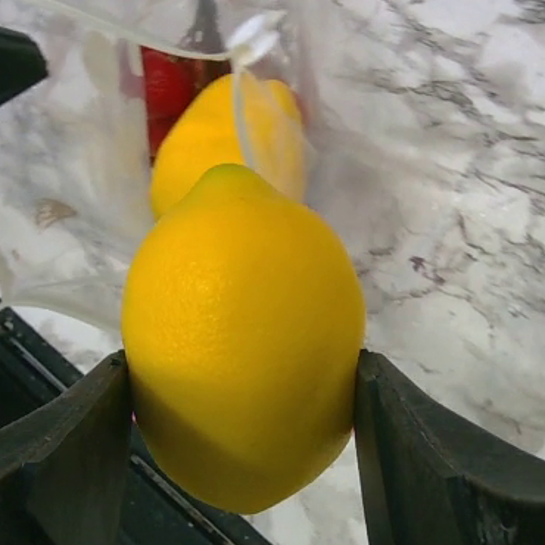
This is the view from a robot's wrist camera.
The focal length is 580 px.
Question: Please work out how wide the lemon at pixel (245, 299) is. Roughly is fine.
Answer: 0.05 m

